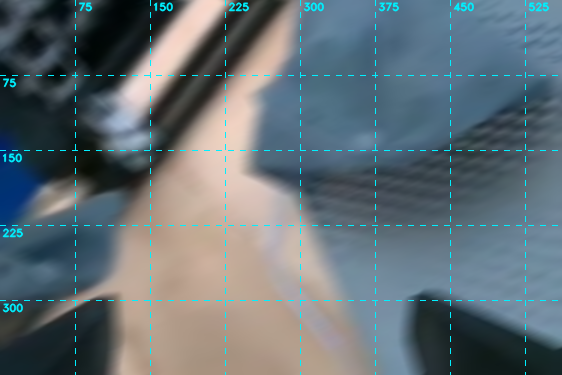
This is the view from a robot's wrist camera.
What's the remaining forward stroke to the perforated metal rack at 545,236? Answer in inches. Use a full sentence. Looking down the gripper's axis, the fingertips are behind the perforated metal rack at 545,236 by 7.7 inches.
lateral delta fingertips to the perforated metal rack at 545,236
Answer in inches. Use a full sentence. The horizontal offset in the image from the tool tip to the perforated metal rack at 545,236 is 7.2 inches to the right.
